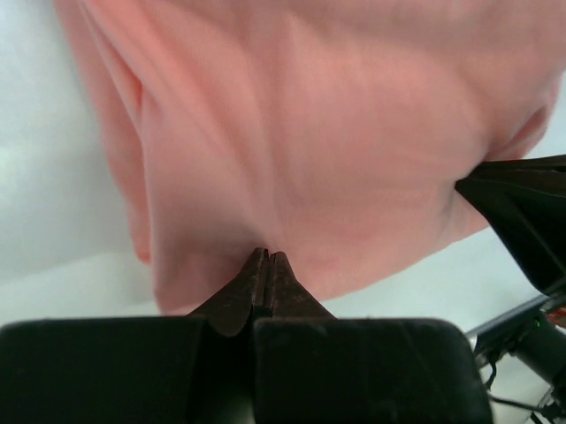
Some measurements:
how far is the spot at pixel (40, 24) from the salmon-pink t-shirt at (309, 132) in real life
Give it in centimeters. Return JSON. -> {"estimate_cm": 9.5}
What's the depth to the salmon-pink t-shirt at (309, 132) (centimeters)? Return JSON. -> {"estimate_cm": 14.3}
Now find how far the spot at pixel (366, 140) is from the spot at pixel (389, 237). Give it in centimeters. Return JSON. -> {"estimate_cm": 6.6}
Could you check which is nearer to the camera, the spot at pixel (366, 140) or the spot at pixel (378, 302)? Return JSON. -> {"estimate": "spot at pixel (366, 140)"}
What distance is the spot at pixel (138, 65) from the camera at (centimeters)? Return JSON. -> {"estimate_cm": 10.3}
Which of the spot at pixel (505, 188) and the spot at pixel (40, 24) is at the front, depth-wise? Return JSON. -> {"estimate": "spot at pixel (40, 24)"}
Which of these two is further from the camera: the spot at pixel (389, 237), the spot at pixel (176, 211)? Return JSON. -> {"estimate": "spot at pixel (389, 237)"}
